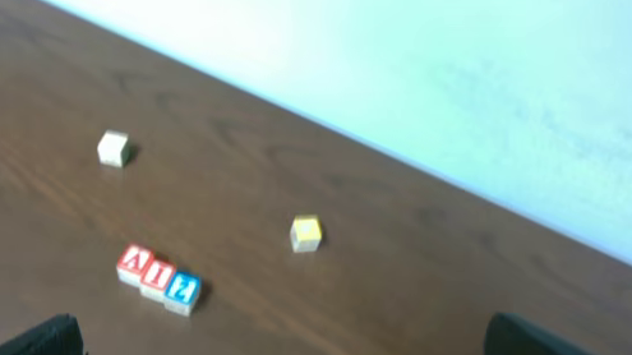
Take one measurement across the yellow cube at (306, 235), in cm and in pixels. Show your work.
Real size ≈ 4.3 cm
Endpoints: (306, 216), (306, 250)
Apparent size = 250 - 216 = 34 px
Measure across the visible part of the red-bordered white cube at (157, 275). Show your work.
Real size ≈ 4.1 cm
Endpoints: (148, 298), (163, 262)
Apparent size = sqrt((163 - 148)^2 + (298 - 262)^2) = 39 px
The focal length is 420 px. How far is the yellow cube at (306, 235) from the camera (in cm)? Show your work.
Distance from the camera = focal length * real size / apparent size = 420 * 4.3 / 34 = 53.1 cm
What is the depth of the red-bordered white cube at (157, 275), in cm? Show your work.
Distance from the camera = focal length * real size / apparent size = 420 * 4.1 / 39 = 44.2 cm
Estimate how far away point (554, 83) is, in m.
0.518
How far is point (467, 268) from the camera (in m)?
0.551
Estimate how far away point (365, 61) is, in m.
0.614
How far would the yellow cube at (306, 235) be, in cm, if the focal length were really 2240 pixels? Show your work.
Distance from the camera = focal length * real size / apparent size = 2240 * 4.3 / 34 = 283.3 cm
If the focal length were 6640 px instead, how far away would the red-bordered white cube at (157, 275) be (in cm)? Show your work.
Distance from the camera = focal length * real size / apparent size = 6640 * 4.1 / 39 = 698.1 cm
